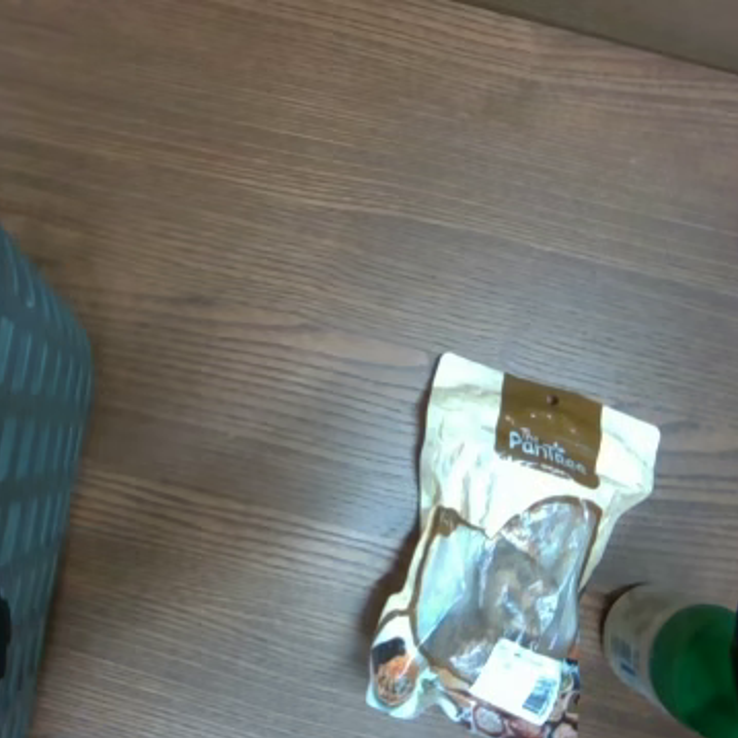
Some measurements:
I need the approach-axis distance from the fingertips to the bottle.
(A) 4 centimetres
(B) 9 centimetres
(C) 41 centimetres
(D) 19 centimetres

D

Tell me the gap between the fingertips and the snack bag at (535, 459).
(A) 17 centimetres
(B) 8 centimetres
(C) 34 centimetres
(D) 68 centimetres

C

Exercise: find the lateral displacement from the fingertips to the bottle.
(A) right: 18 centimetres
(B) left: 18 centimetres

A

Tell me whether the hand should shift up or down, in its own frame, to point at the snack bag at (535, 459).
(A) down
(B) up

A

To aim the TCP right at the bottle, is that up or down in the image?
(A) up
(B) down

B

